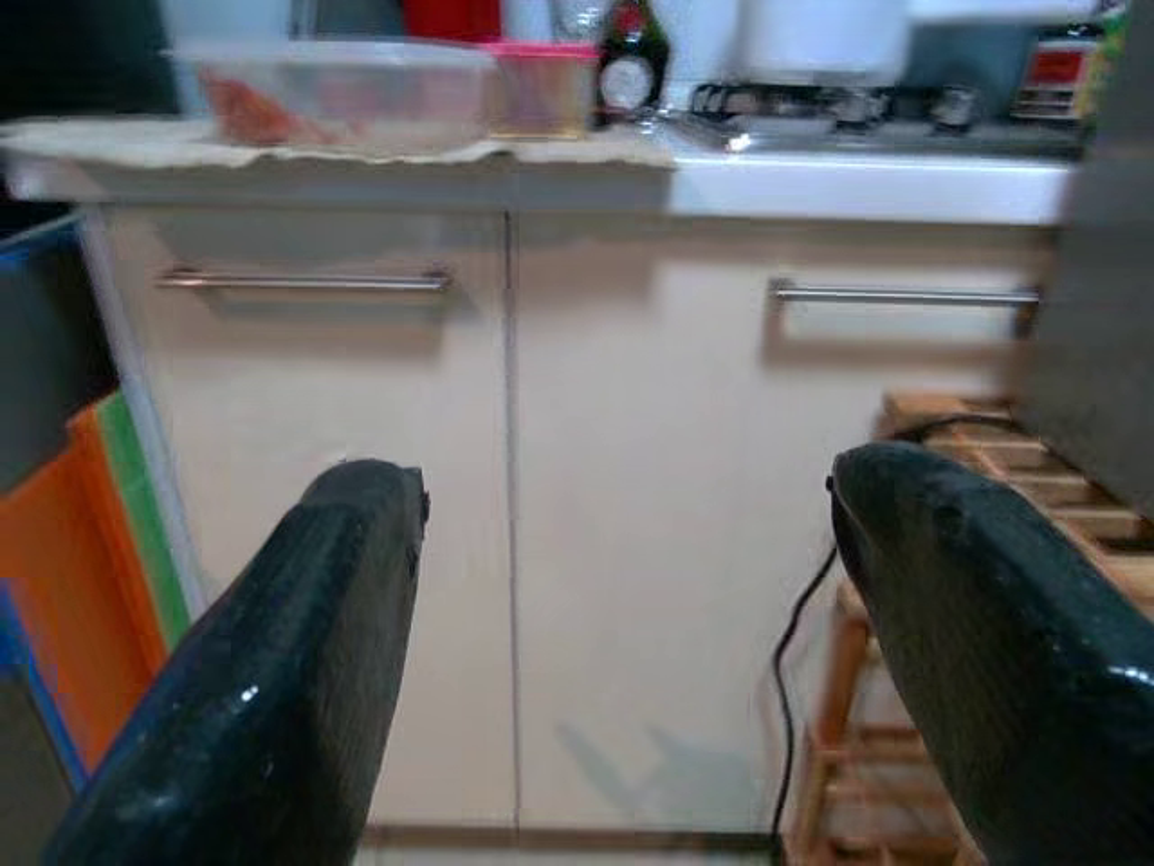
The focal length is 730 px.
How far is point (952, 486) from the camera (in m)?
0.079
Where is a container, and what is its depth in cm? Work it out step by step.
Location: (366, 98)
Edge pixels: (208, 98), (485, 98)
Span in pixels = 485 − 208 = 277 px
Real span ≈ 18.6 cm
Depth = focal length × real span ÷ span in pixels = 730 × 18.6 ÷ 277 = 49.0 cm
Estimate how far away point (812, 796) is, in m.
0.730
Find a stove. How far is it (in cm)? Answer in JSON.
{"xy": [862, 116], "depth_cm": 56.2}
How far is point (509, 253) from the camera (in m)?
0.541
